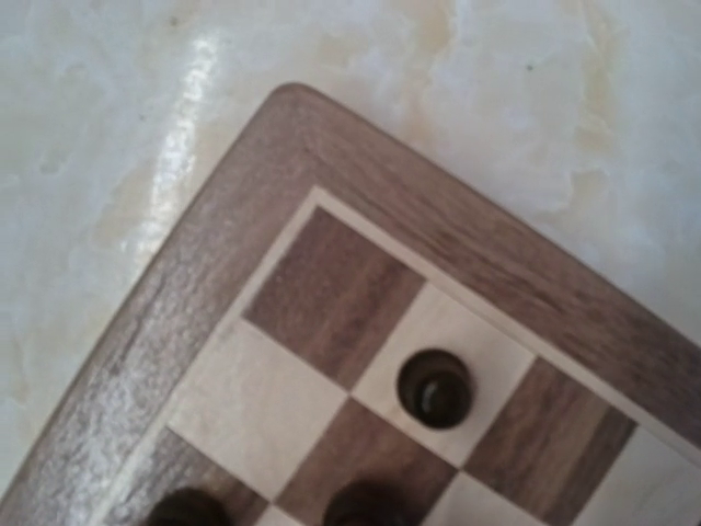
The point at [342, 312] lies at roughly 4.8 in from the camera.
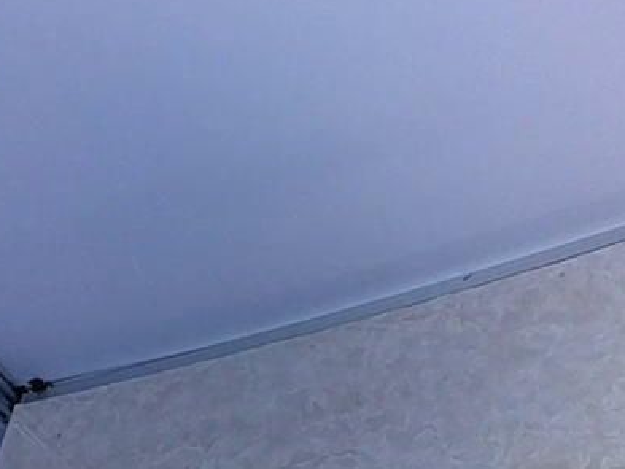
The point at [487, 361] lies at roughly 17.3 in from the camera.
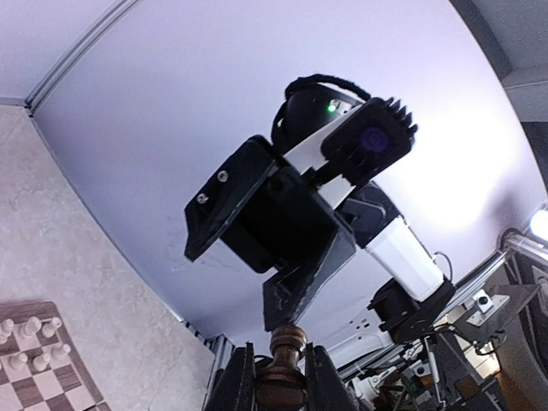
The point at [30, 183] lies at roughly 16.8 in from the camera.
